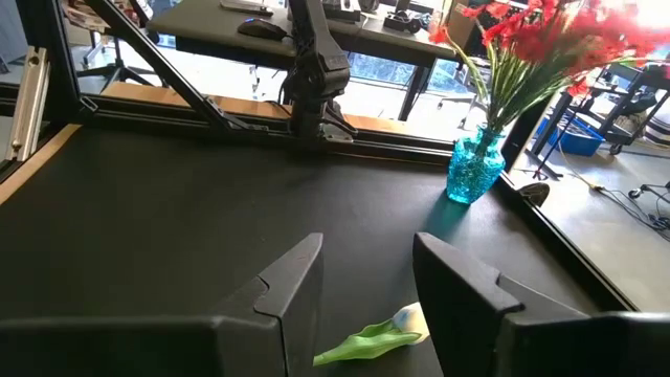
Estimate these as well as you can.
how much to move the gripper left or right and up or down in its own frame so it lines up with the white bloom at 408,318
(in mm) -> Aligning the claw with the white bloom at 408,318 in the end effector's frame takes 51 mm to the right and 169 mm down.
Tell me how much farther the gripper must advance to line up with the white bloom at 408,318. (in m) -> I'd say 0.158 m.
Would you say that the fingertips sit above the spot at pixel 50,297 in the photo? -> Yes.
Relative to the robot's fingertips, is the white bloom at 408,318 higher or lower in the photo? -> In the photo, the white bloom at 408,318 appears lower than the robot's fingertips.
